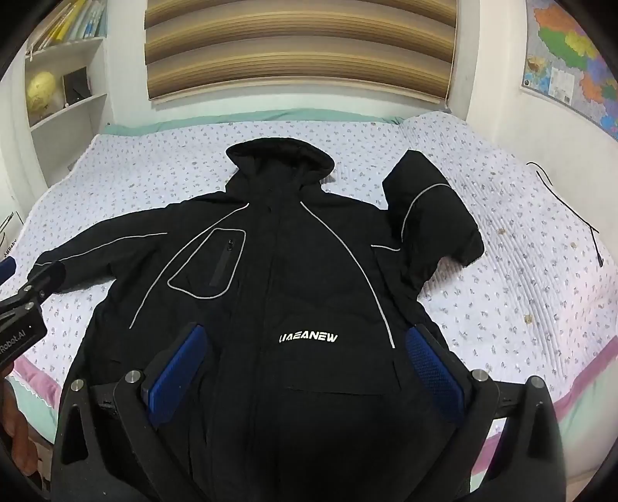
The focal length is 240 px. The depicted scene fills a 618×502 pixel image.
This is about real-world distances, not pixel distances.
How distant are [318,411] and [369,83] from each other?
1.075 m

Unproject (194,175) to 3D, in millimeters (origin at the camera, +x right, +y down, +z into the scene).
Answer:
(-343, -244, 630)

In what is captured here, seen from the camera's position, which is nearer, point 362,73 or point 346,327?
point 346,327

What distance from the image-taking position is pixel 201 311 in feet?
0.992

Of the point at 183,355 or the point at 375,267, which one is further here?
the point at 375,267

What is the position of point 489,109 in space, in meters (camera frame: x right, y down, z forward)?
(0.766, -0.629, 0.645)

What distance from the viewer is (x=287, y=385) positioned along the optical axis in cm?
23.1

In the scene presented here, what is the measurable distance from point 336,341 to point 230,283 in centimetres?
17.9

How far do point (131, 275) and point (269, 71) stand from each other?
905 mm

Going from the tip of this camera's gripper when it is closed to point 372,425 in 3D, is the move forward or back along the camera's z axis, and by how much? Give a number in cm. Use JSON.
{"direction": "forward", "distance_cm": 6.9}

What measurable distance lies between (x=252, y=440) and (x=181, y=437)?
0.266 ft

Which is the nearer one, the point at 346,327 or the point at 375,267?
the point at 346,327

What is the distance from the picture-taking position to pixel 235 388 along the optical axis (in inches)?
9.08

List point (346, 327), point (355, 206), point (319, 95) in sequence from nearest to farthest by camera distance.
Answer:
point (346, 327), point (355, 206), point (319, 95)

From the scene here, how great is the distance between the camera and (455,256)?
41.4 centimetres

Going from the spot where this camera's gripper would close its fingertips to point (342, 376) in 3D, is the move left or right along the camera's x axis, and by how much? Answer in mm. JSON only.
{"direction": "right", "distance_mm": 36}

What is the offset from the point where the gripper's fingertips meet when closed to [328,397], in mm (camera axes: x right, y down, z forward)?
(20, 112, 94)

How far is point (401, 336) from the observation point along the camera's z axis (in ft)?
0.966

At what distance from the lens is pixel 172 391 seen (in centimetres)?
7.0

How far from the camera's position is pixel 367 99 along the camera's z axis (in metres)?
0.848

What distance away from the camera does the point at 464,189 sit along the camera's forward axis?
0.558 metres

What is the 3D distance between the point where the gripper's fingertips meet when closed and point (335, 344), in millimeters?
162

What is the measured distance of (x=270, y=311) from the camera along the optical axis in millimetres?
313

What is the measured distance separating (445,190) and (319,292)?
0.248m

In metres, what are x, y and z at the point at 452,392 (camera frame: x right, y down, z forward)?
(0.050, 0.048, 0.063)

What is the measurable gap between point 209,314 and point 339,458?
0.241m

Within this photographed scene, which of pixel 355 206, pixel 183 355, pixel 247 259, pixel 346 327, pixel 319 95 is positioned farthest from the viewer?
pixel 319 95
